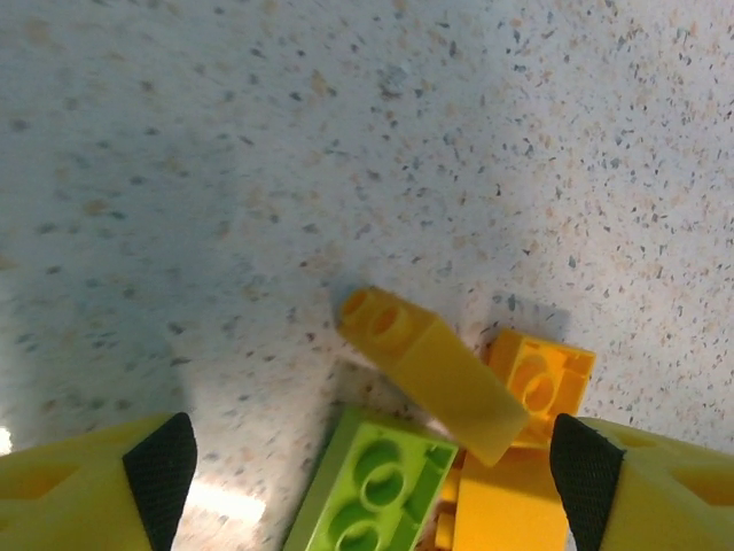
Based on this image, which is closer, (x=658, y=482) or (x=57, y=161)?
(x=658, y=482)

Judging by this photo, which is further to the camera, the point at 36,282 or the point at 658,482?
the point at 36,282

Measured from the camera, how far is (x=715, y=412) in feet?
0.636

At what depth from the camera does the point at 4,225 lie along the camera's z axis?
8.3 cm

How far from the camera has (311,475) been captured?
11.8 centimetres

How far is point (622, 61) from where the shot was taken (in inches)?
5.39

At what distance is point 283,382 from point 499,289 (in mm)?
68

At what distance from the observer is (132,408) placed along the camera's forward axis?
0.319 ft

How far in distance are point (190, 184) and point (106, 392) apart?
0.157ft

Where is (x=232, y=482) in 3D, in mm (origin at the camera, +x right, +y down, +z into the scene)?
(-33, 51, 110)

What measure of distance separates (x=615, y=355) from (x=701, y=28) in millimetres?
114

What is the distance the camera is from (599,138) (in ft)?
0.455

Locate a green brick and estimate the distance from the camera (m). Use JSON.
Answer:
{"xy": [373, 488], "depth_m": 0.118}

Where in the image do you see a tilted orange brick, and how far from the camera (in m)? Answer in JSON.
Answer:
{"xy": [430, 367], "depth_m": 0.090}

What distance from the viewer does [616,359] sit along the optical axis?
0.160 m

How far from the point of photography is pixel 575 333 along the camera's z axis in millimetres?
150

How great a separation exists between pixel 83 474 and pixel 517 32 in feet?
0.453

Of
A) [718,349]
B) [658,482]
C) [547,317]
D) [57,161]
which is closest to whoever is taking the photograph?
[658,482]

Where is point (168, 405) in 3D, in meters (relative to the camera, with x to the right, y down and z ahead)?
(-0.045, 0.030, 0.100)
